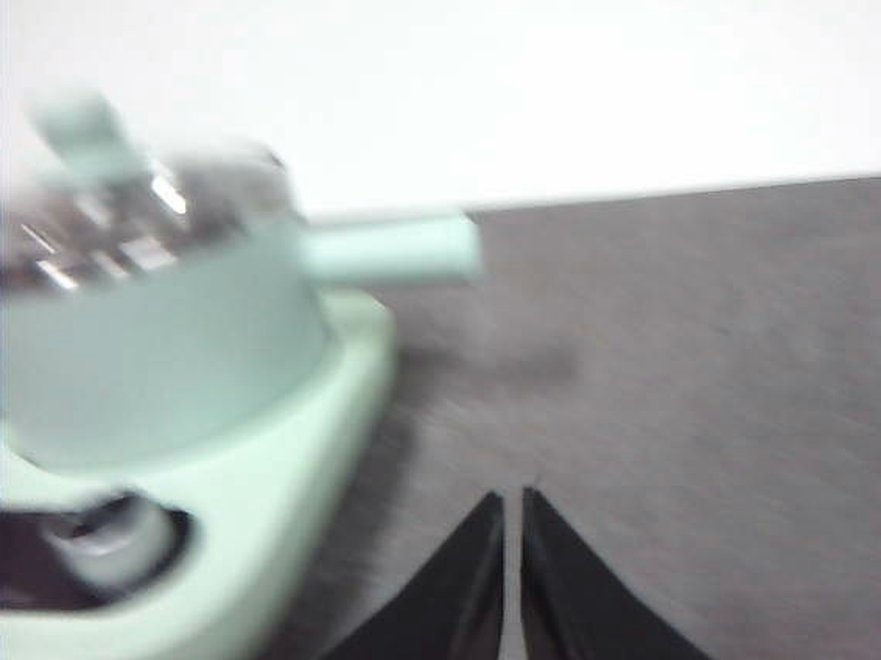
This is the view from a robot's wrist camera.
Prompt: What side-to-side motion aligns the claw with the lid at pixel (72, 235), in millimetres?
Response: left: 179

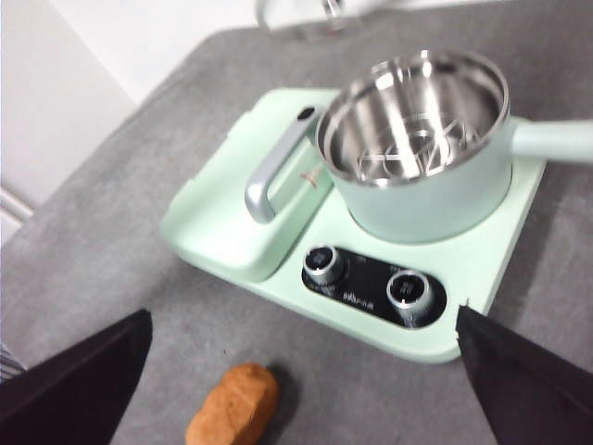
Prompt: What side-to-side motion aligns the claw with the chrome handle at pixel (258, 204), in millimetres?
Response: left: 44

